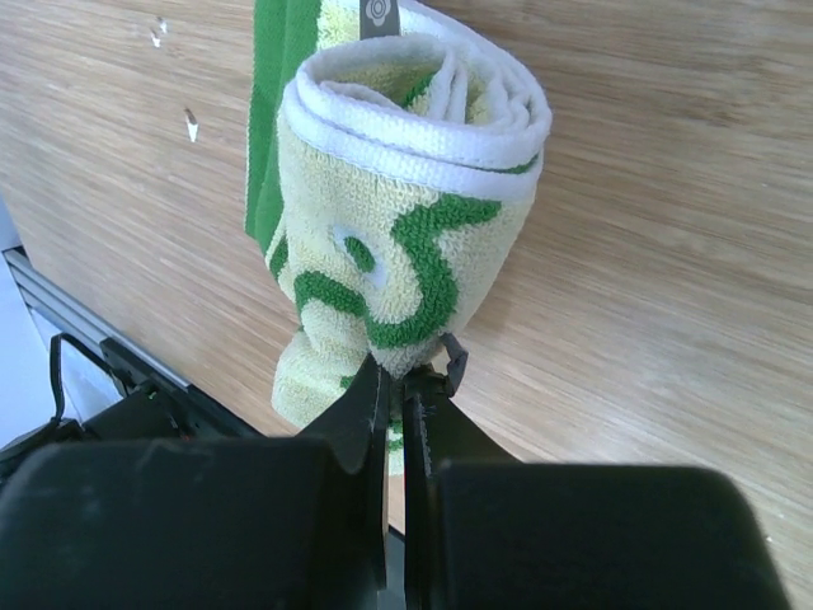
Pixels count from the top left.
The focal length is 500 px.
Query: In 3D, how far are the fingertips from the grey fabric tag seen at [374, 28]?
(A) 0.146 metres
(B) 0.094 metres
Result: (B)
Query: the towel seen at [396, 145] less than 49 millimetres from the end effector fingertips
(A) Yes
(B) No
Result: (B)
